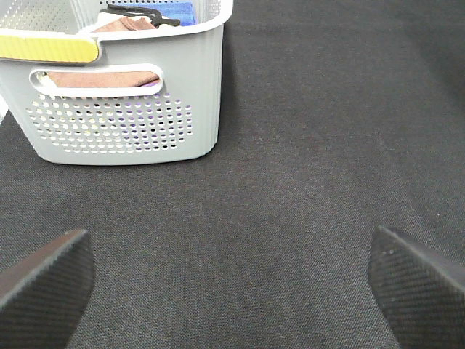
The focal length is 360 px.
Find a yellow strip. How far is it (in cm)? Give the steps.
Position in the image: (47, 47)
Endpoints: (49, 38), (49, 61)
Apparent span = 61 − 38 = 23 px
Actual span ≈ 1.9 cm
Distance = focal length × actual span ÷ apparent span = 360 × 1.9 ÷ 23 = 29.7 cm
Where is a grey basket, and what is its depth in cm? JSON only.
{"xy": [124, 109], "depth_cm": 35.7}
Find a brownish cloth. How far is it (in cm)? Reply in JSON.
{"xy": [98, 76], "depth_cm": 34.3}
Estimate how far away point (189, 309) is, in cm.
33.4
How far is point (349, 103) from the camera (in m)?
0.52
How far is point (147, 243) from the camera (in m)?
0.37
